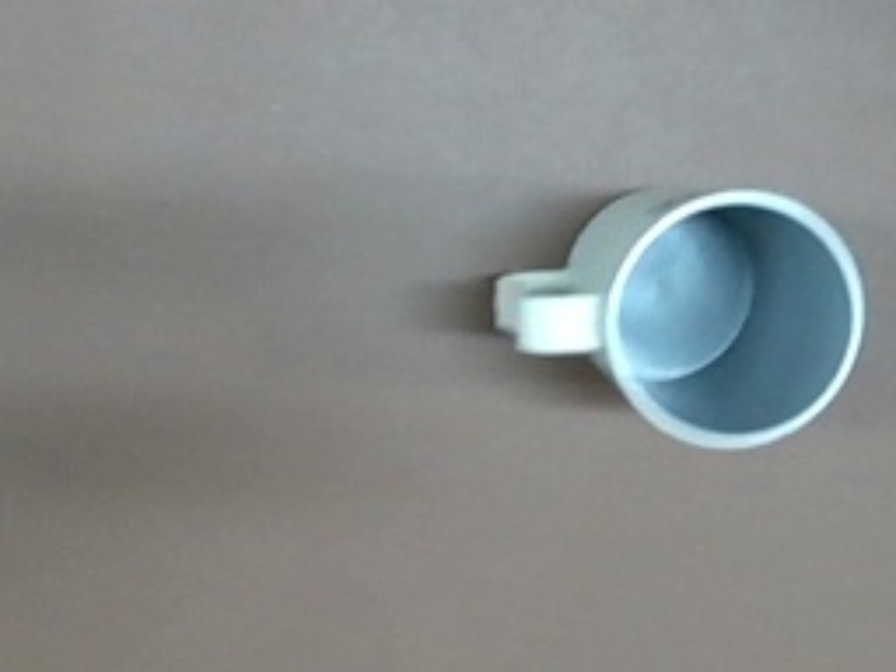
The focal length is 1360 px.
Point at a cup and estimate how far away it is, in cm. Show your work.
Location: (712, 299)
Opposite edges: (582, 233), (841, 380)
Span in pixels = sqrt((841 - 582)^2 + (380 - 233)^2) = 298 px
Physical span: about 10.6 cm
Depth = focal length * physical span / span in pixels = 1360 * 10.6 / 298 = 48.4 cm
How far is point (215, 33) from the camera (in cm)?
49.2
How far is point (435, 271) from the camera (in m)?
0.51
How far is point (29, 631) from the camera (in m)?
0.52
